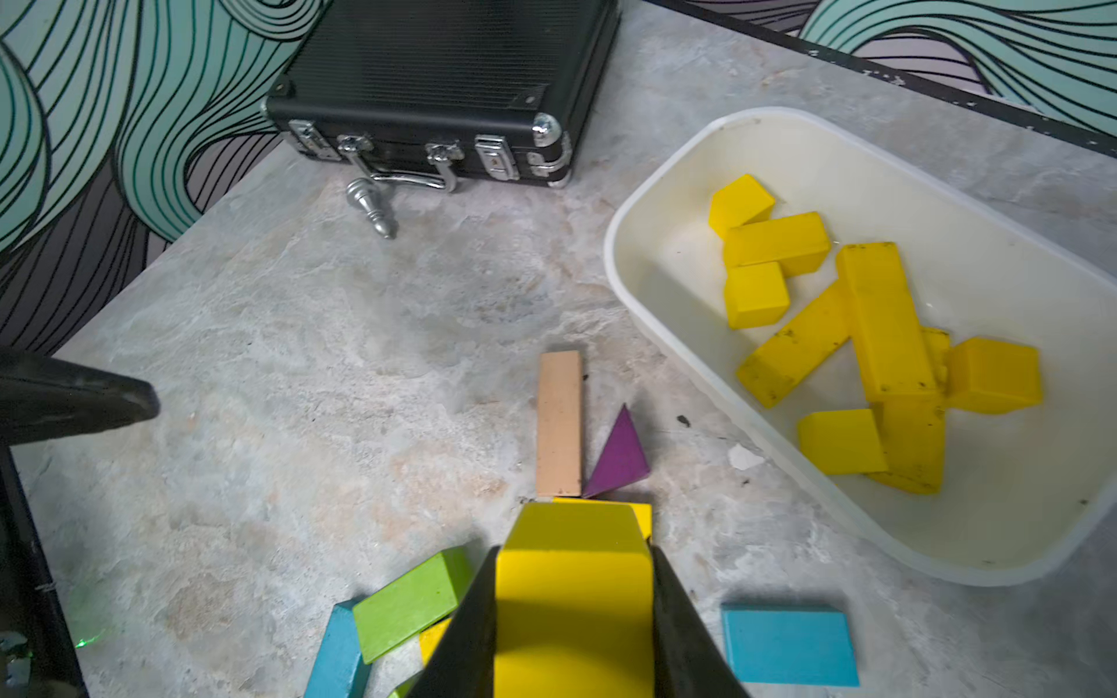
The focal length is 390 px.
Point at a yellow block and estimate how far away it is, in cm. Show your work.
Position in the image: (576, 558)
Edge pixels: (496, 600), (651, 600)
Span in pixels = 651 − 496 = 155 px
Physical span ≈ 2.9 cm
Depth = focal length × physical span ÷ span in pixels = 390 × 2.9 ÷ 155 = 7.3 cm
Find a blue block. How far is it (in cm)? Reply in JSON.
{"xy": [785, 645], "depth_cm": 19.8}
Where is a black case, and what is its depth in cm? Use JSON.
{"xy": [428, 88], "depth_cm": 32.6}
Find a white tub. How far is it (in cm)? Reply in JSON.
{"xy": [1030, 488], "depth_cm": 18.5}
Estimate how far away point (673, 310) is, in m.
0.283
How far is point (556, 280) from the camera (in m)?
0.313
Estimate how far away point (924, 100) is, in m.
0.309
